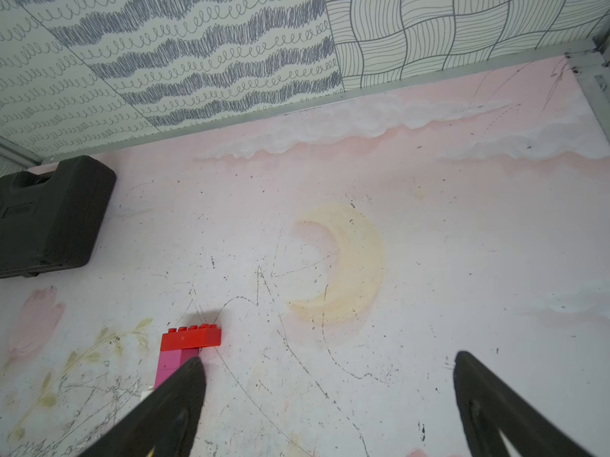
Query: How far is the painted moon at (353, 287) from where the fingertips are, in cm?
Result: 22.6 cm
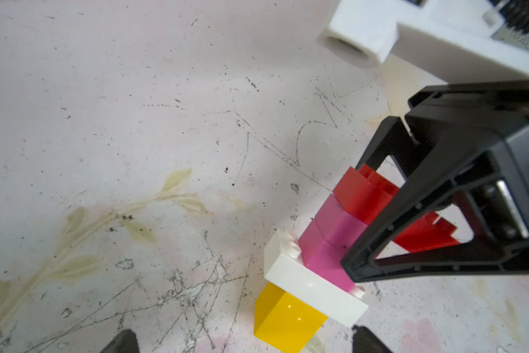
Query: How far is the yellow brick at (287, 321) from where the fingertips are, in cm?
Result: 7.8 cm
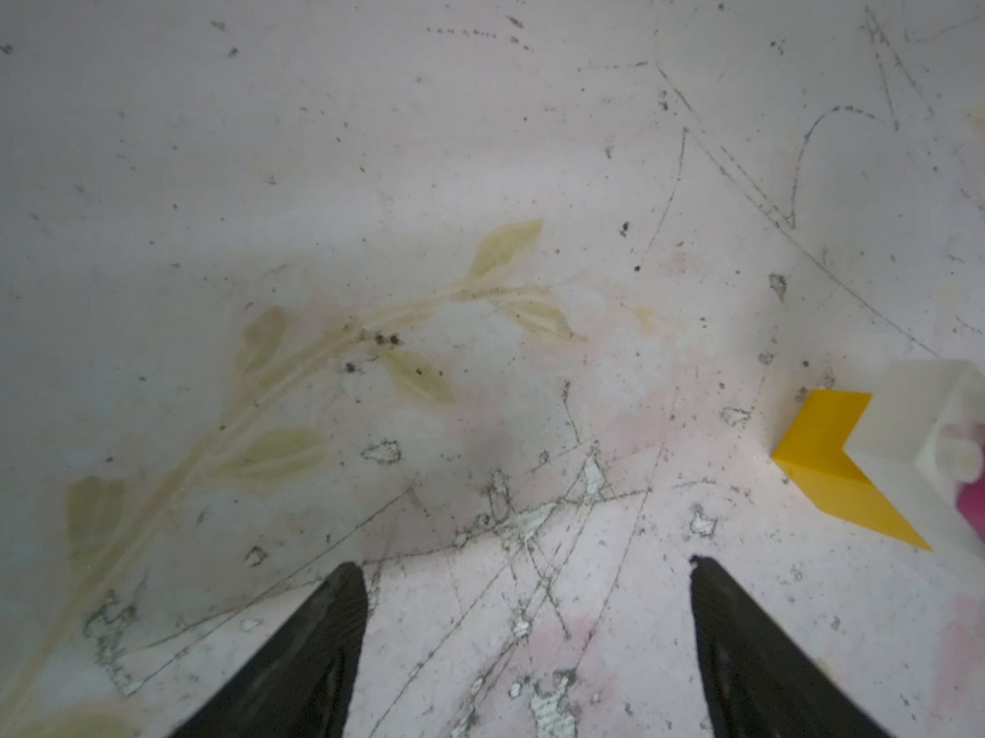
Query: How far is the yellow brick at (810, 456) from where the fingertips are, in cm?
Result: 11.3 cm
